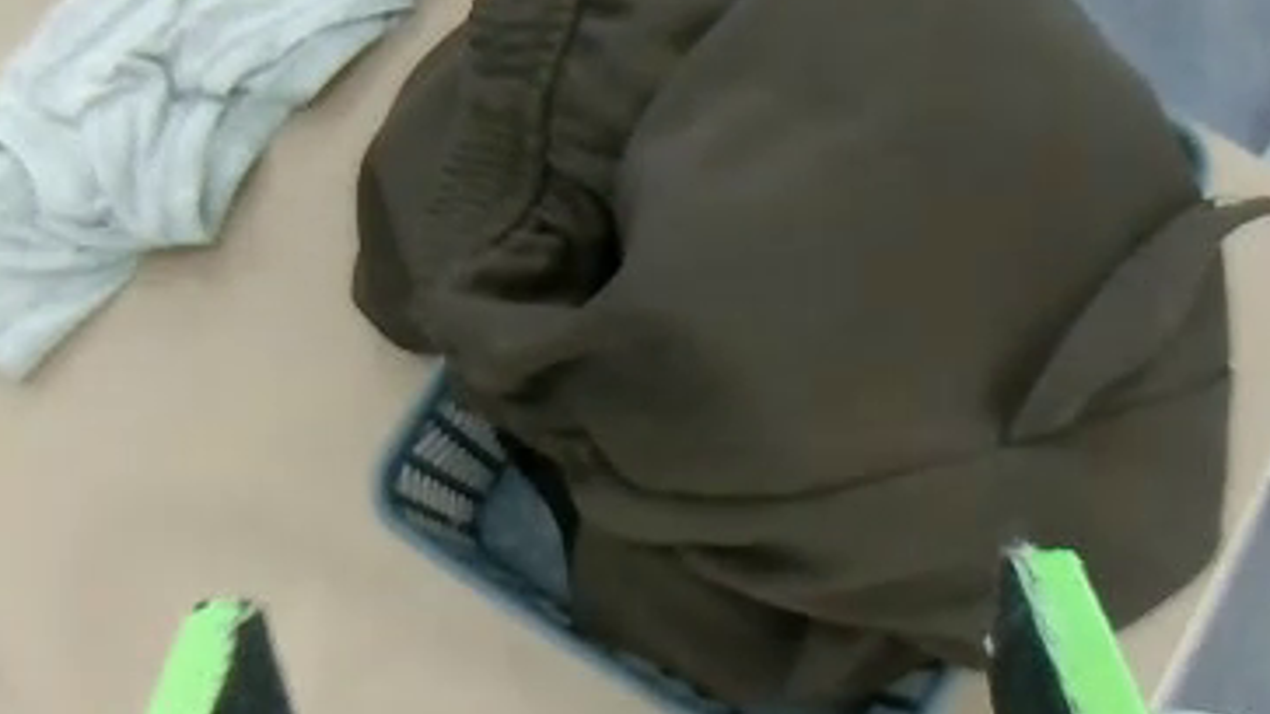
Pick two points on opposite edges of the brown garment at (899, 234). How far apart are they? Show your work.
Physical span ≈ 24.4 cm
Endpoints: (554, 484), (1133, 66)
Apparent span = √((1133 - 554)² + (484 - 66)²) = 714 px
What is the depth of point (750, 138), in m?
0.365
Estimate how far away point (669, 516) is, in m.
0.389
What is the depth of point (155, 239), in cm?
60.5
